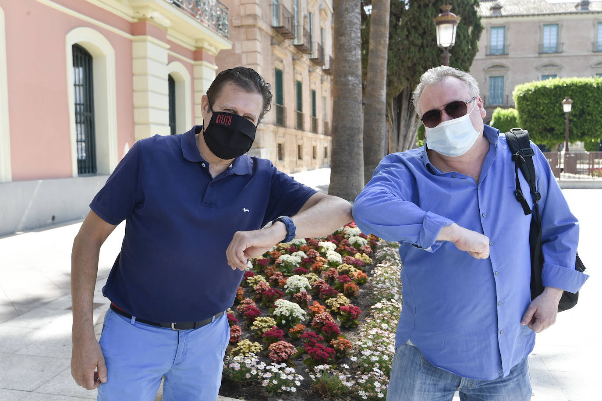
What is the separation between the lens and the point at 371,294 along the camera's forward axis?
4.89 meters

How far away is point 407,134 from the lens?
61.9ft

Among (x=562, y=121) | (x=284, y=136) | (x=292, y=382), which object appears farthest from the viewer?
(x=562, y=121)

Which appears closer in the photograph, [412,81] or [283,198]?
[283,198]

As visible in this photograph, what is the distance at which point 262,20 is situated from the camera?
67.2 ft

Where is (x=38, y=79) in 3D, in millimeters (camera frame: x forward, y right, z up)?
(9445, -5054, 2318)

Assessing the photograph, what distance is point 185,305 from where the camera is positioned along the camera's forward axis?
177 centimetres

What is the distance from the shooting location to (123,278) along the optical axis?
181 cm

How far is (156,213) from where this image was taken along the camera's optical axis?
67.7 inches

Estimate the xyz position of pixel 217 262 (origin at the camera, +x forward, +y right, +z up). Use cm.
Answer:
(178, -30, -23)

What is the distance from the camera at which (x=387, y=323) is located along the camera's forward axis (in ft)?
12.8

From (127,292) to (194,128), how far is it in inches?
27.7

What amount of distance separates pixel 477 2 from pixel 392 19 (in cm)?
400

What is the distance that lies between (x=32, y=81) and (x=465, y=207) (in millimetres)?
9697

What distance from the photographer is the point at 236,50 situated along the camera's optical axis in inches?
807

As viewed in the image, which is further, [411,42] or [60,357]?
[411,42]

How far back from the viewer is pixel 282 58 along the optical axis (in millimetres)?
23969

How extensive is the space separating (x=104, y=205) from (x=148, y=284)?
32cm

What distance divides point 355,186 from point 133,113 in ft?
22.9

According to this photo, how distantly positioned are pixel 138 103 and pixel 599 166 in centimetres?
2147

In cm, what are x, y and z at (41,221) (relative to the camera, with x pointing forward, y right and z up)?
(937, -495, -39)

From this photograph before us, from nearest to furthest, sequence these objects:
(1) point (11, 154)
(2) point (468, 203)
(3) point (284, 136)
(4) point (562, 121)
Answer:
(2) point (468, 203)
(1) point (11, 154)
(3) point (284, 136)
(4) point (562, 121)

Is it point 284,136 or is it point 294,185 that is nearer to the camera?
point 294,185
